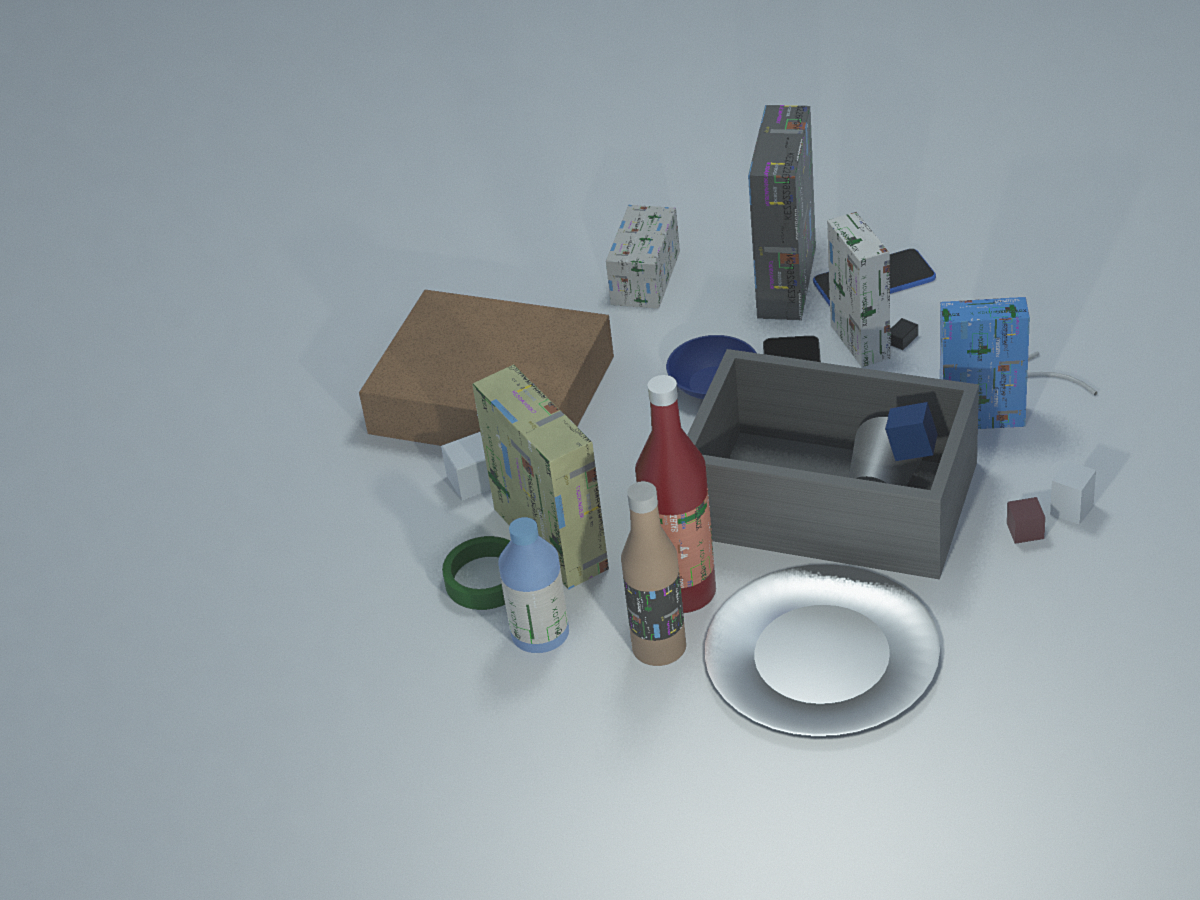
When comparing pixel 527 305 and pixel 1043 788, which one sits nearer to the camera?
pixel 1043 788

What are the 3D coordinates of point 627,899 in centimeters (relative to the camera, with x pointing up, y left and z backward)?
(-44.2, -2.7, -216.4)

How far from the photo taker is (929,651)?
7.724ft

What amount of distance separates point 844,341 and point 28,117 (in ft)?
4.54

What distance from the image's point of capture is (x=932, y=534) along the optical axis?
94.86 inches

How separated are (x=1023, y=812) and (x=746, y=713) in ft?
1.00

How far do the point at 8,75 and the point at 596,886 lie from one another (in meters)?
1.90

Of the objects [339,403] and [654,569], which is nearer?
[654,569]

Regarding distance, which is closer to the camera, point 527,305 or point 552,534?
point 552,534

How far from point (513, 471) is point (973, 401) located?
52.7 cm

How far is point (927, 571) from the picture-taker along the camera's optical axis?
96.44 inches

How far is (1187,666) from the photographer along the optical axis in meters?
2.32

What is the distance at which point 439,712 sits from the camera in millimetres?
2374

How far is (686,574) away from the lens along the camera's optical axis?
241.1 cm

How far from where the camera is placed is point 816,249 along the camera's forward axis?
2933mm

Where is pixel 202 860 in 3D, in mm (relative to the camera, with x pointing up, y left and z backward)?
(-420, 407, -2253)

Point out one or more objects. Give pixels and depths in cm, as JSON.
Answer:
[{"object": "block", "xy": [911, 431], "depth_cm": 245.5}, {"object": "bottle", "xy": [679, 493], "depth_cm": 233.2}]

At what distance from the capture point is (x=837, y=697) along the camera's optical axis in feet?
7.64
